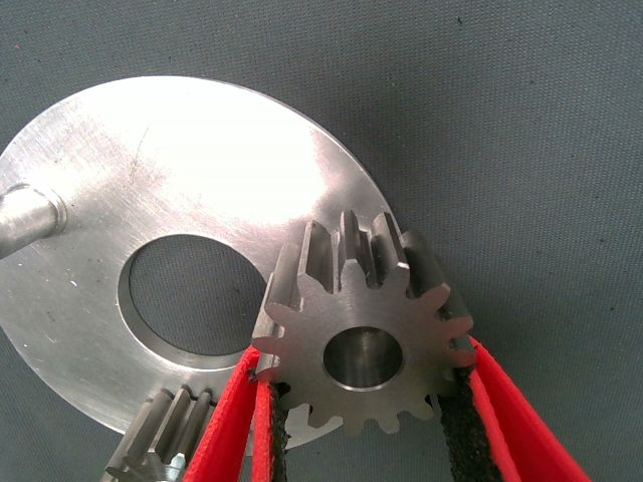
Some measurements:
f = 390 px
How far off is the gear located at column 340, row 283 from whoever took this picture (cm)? about 6.8 cm
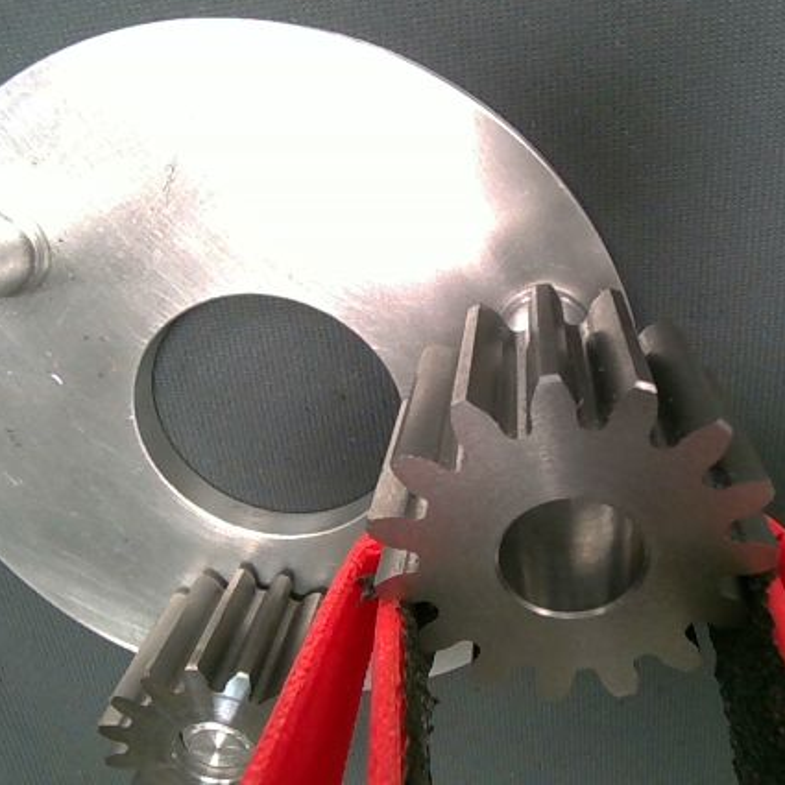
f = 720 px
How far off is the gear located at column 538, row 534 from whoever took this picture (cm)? about 8.1 cm
